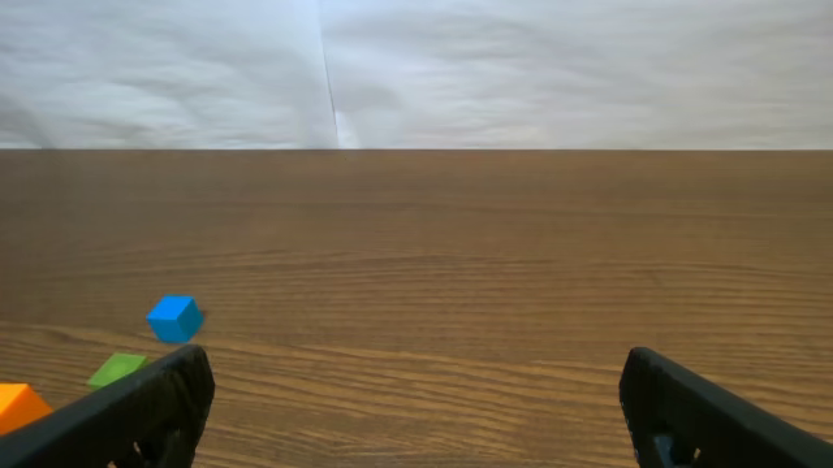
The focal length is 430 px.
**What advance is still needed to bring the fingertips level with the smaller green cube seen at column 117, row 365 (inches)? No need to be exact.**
Approximately 5 in.

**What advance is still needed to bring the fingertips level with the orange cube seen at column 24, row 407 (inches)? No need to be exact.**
Approximately 3 in.

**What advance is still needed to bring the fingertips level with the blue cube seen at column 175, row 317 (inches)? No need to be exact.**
Approximately 7 in.

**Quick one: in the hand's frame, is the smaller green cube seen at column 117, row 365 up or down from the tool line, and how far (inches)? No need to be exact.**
Down 6 in.

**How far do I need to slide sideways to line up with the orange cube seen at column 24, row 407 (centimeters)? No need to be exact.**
Left 21 cm.

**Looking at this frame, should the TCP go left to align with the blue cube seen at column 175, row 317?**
Yes.

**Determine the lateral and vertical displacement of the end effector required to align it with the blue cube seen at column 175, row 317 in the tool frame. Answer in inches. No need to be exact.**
Left 8 in, down 5 in.

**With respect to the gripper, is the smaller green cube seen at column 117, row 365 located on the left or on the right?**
Left.

